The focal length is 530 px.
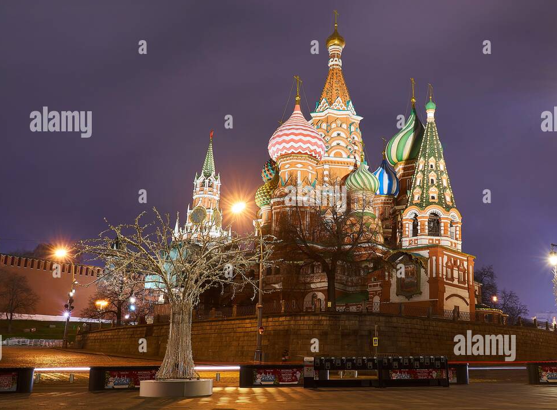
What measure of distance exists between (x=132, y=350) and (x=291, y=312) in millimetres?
20401

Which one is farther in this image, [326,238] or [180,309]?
[326,238]

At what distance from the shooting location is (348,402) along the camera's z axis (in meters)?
11.9

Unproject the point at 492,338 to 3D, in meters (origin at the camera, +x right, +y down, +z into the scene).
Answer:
(17.38, 10.81, 41.29)

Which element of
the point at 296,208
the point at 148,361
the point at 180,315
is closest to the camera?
the point at 180,315

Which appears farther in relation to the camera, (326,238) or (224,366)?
(326,238)

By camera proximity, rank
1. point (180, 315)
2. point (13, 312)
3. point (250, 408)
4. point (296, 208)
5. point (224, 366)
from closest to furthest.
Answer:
1. point (250, 408)
2. point (180, 315)
3. point (224, 366)
4. point (296, 208)
5. point (13, 312)

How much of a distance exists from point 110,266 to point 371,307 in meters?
29.1

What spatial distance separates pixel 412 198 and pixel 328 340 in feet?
72.1

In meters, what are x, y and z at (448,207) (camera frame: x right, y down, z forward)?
(16.32, 0.21, 49.40)

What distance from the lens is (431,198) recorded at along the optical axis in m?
49.6

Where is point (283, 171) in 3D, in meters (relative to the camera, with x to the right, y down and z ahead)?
(0.52, -3.58, 56.05)

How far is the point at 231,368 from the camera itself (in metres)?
30.0

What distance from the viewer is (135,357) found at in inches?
1708

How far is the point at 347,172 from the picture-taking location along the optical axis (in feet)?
200

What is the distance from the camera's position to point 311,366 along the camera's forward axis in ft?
58.8

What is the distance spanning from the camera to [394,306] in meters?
39.6

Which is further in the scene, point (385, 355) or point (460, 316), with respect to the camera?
point (460, 316)

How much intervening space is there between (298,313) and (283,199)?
785 inches

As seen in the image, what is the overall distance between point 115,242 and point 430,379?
12.0 metres

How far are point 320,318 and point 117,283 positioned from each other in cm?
2054

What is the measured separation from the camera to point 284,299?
144ft

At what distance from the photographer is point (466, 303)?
156 feet
